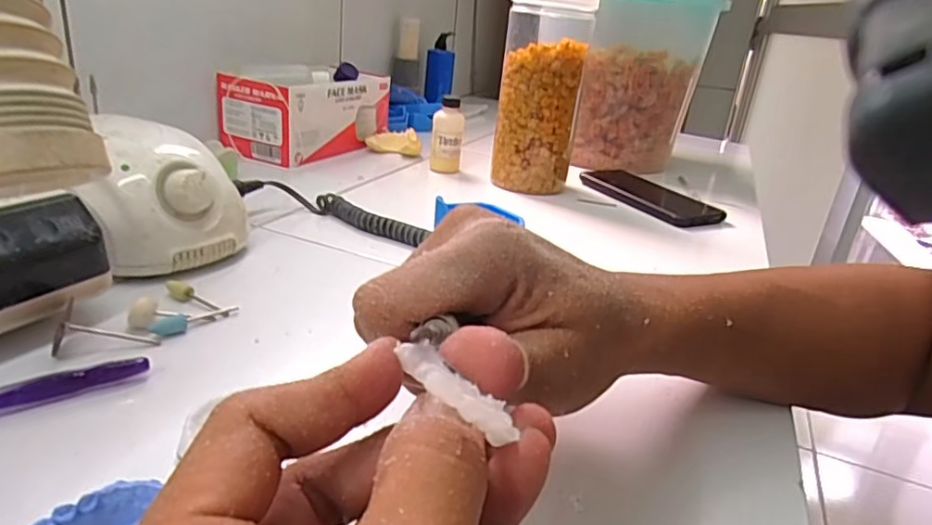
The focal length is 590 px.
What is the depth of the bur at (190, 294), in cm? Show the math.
Endpoints: (166, 288), (219, 306)
Physical size ≈ 3.4 cm
Size in the image = √((219 − 166)² + (306 − 288)²) = 56 px
Distance from the camera = focal length × physical size / size in the image = 590 × 3.4 / 56 = 35.8 cm
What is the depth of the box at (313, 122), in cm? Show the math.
Endpoints: (216, 114), (389, 114)
Physical size ≈ 21.0 cm
Size in the image = 389 − 216 = 173 px
Distance from the camera = focal length × physical size / size in the image = 590 × 21.0 / 173 = 71.6 cm
